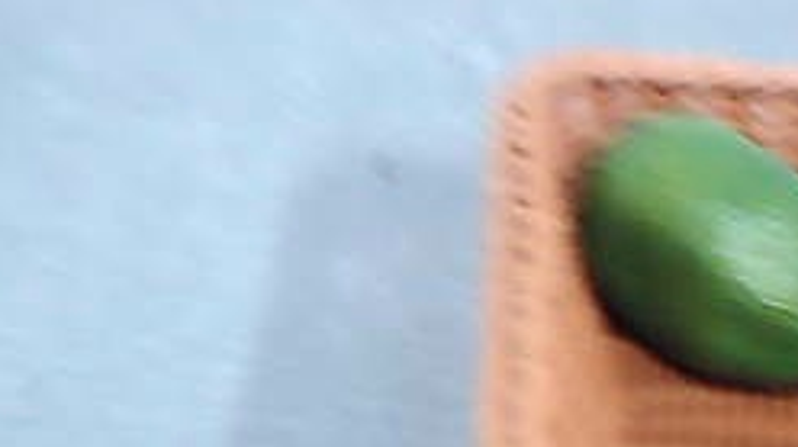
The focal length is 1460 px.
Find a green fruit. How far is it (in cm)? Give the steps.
Location: (725, 258)
Edge pixels: (663, 352), (796, 170)
Apparent span = sqrt((796 - 663)**2 + (352 - 170)**2) = 225 px
Physical span ~ 5.6 cm
Depth = focal length * physical span / apparent span = 1460 * 5.6 / 225 = 36.3 cm
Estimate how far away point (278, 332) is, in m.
0.392
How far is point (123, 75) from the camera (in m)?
0.493
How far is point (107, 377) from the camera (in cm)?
37.0
